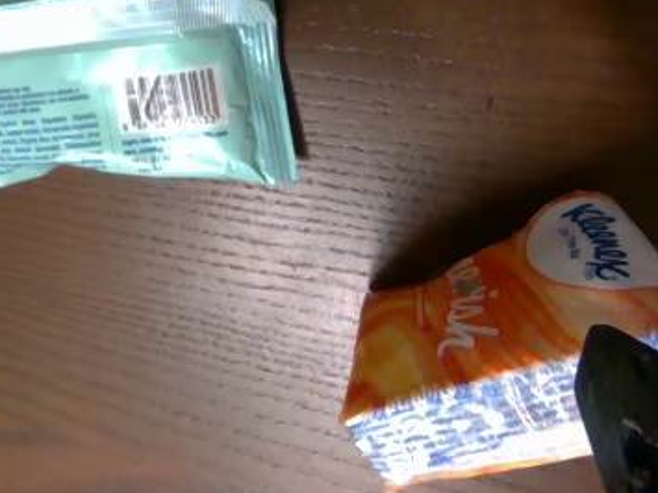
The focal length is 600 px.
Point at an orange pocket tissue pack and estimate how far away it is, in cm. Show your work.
Location: (462, 410)
Edges: (477, 253), (566, 457)
Size in the image = √((566 − 477)² + (457 − 253)²) = 223 px
Physical size ≈ 4.6 cm
Depth = focal length × physical size / size in the image = 600 × 4.6 / 223 = 12.4 cm
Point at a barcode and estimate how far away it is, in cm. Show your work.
Location: (169, 101)
Edges: (120, 108), (223, 95)
Size in the image = √((223 − 120)² + (108 − 95)²) = 104 px
Physical size ≈ 2.7 cm
Depth = focal length × physical size / size in the image = 600 × 2.7 / 104 = 15.6 cm
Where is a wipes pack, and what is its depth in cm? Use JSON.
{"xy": [115, 80], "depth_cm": 15.3}
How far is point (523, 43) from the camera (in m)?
0.143
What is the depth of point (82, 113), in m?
0.157
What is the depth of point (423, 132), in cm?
15.6
